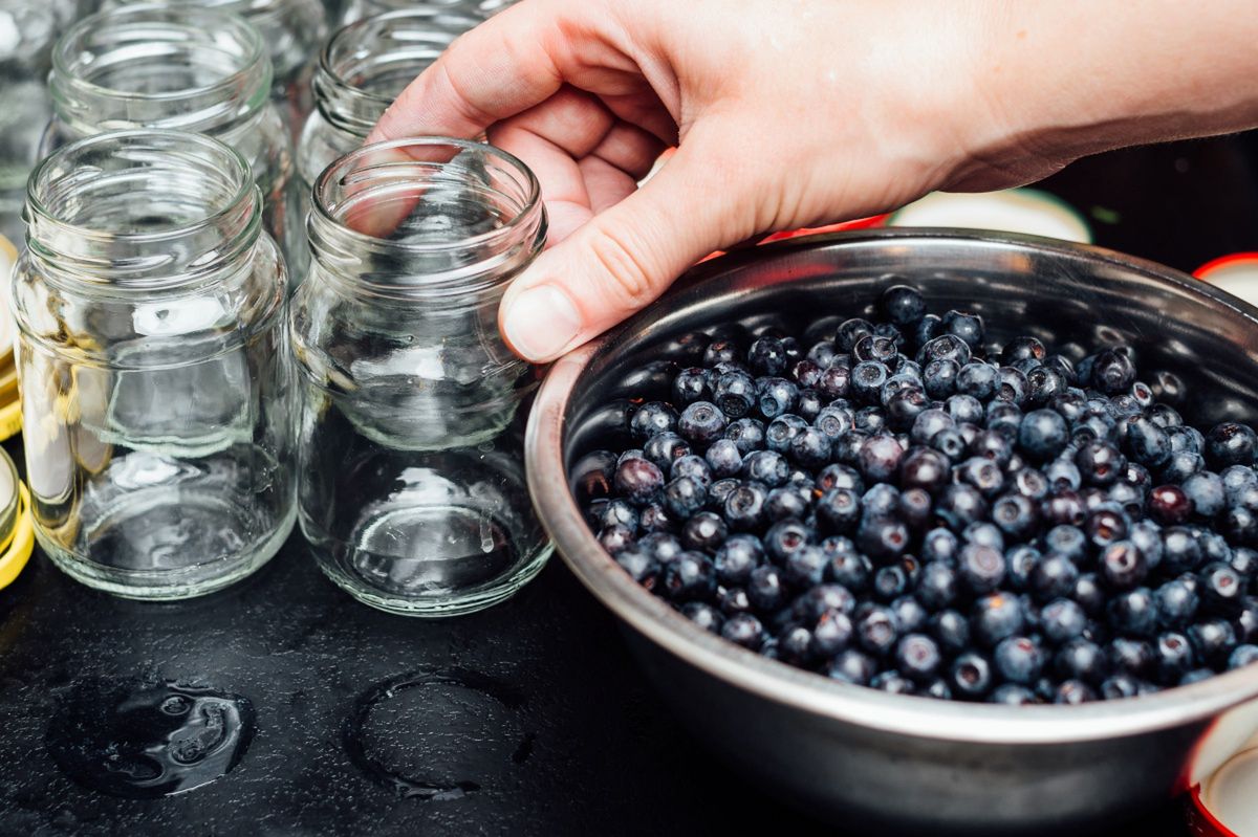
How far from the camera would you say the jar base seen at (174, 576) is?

48.4 cm

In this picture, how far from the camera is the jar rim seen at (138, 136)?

48.7 cm

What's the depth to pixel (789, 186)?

47.0 cm

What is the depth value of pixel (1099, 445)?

43.3 cm

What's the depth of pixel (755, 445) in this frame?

45.5 cm

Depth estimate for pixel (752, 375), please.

47.6 cm

